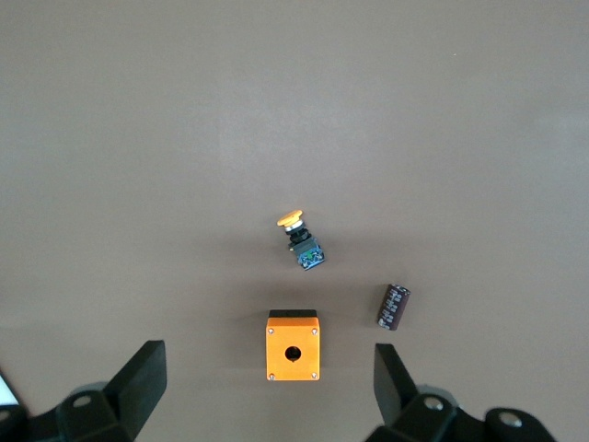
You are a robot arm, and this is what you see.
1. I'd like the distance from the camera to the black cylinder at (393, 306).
Seen from the camera, the black cylinder at (393, 306) lies at a depth of 0.510 m.
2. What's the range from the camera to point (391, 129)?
The camera is separated from point (391, 129) by 0.503 m.
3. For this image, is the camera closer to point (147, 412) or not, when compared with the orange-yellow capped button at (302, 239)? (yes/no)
Yes.
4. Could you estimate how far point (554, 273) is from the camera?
In camera coordinates, point (554, 273) has a depth of 0.530 m.
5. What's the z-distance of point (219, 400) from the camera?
Point (219, 400) lies at roughly 0.557 m from the camera.
